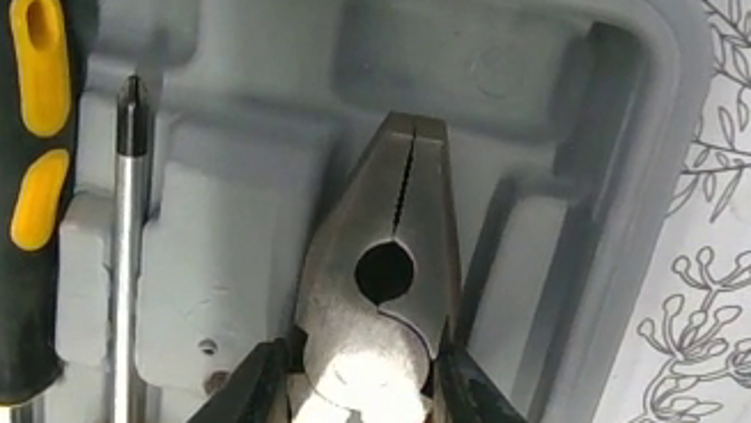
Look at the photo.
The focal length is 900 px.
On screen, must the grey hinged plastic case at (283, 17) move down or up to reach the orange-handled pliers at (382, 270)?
down
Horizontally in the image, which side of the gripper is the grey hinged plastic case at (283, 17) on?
left
